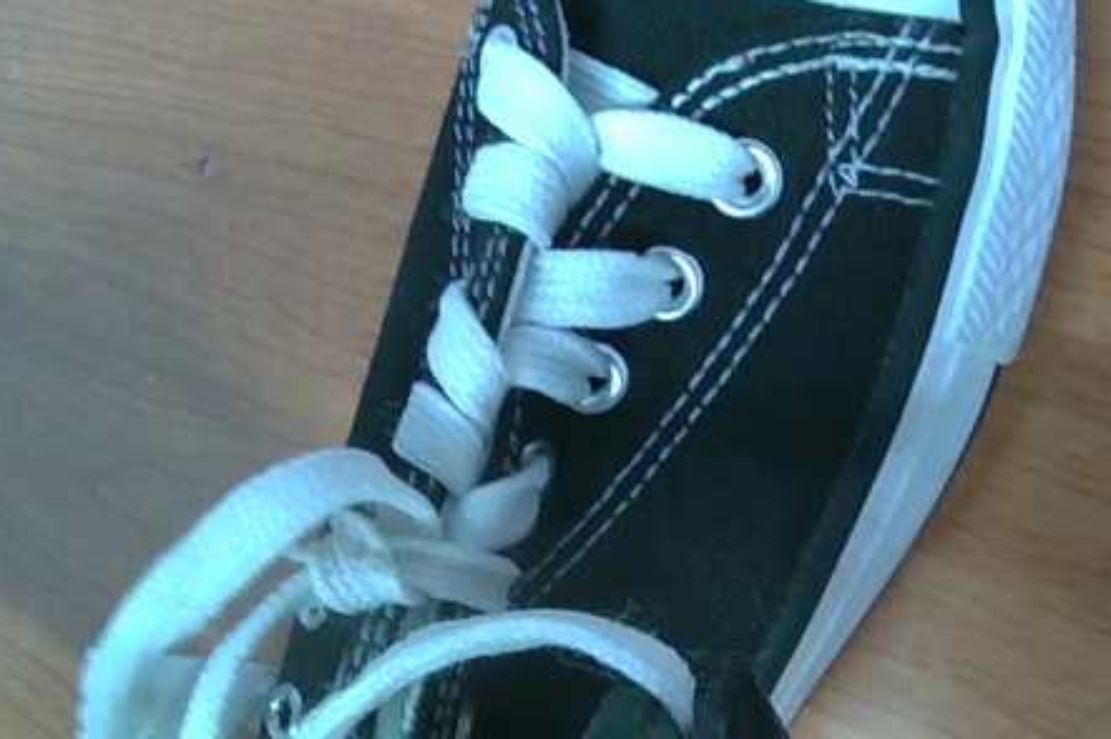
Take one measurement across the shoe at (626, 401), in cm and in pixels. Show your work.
Actual span ≈ 8.4 cm
Edge pixels: (400, 274), (902, 556)
Span in the image = √((902 − 400)² + (556 − 274)²) = 576 px
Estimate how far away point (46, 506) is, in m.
0.237
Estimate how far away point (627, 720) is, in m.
0.078
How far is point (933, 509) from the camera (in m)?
0.129
